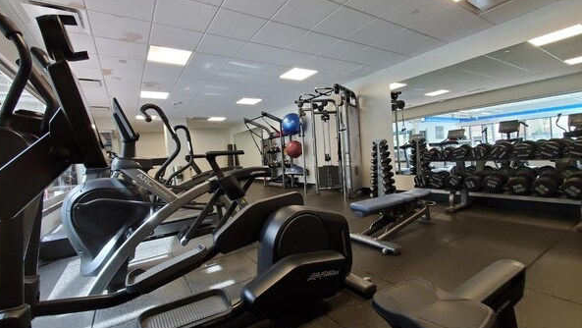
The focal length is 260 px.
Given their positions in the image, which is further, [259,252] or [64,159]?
[259,252]

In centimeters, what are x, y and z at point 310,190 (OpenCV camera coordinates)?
(54, 73, 721)

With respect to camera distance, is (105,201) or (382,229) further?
(382,229)

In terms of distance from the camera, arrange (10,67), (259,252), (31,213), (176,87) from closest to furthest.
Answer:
(31,213) < (259,252) < (10,67) < (176,87)

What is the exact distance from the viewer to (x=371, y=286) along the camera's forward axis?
171cm

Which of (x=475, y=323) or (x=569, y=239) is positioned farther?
(x=569, y=239)

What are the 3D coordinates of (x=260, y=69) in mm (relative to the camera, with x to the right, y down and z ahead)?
(-603, -1853, 5018)

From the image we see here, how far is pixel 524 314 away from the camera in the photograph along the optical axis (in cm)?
154

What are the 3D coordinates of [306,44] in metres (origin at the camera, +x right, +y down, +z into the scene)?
(0.24, -1.86, 4.04)

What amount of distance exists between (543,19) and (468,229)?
2.91 metres

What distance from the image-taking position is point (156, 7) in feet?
9.13

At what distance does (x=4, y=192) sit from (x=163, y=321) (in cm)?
98

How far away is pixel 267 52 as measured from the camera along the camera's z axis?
13.9ft

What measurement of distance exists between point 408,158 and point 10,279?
5438 mm

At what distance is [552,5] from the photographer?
3.33 m

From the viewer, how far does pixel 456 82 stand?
4.76 meters

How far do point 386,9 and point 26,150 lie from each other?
3.63 meters

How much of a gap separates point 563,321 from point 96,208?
10.1ft

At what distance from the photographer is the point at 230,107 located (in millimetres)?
8426

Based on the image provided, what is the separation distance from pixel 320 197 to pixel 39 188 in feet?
17.3

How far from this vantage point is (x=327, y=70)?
5.34 m

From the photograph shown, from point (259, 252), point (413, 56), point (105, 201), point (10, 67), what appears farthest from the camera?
point (413, 56)

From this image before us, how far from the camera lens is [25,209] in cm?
82
